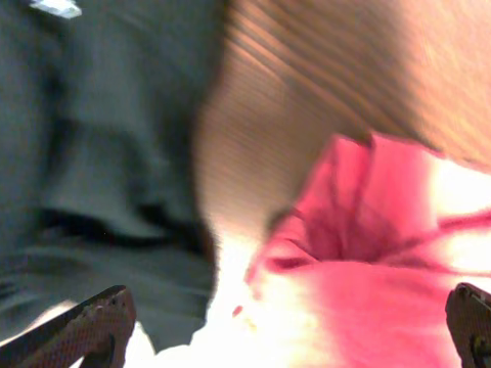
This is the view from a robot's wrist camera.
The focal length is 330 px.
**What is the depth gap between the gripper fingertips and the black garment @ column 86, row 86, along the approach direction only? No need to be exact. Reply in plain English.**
Approximately 11 cm.

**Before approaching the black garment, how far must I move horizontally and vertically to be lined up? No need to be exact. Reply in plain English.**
11 cm to the left and 4 cm up.

